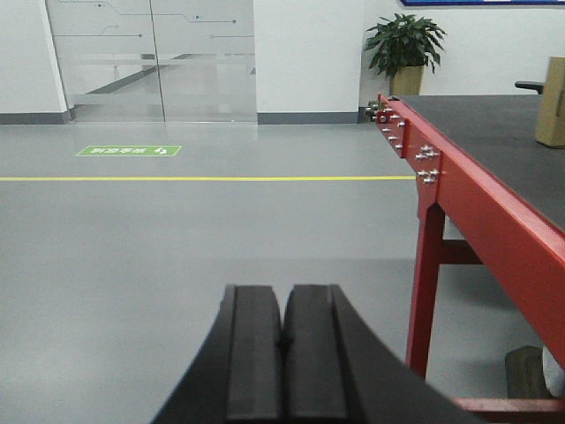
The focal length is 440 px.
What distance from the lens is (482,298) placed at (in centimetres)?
165.7

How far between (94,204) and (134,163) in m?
0.689

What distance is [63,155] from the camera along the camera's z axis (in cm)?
329.9

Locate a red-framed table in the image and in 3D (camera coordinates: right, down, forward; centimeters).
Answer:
(460, 177), at (29.8, -3.4, 74.1)

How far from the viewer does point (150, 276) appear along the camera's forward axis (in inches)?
70.35

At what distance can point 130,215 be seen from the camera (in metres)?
2.302

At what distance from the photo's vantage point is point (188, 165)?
3.027 m

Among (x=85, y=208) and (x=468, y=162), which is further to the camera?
(x=85, y=208)

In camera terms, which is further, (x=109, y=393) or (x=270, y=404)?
(x=109, y=393)

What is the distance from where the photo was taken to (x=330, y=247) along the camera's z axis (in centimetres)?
198.0

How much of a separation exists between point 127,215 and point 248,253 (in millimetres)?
772

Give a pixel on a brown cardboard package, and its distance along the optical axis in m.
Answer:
(551, 101), 0.855 m

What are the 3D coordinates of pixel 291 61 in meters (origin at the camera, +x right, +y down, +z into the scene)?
(0.082, -1.198, 3.869)

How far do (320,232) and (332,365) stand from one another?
79.88 inches

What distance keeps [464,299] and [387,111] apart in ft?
2.896

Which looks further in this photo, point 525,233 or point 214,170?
point 214,170

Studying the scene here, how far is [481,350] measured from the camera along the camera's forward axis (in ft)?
4.640

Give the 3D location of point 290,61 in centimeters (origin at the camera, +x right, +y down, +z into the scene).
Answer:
(6.6, -119.8, 386.9)

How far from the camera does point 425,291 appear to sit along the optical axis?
3.468ft
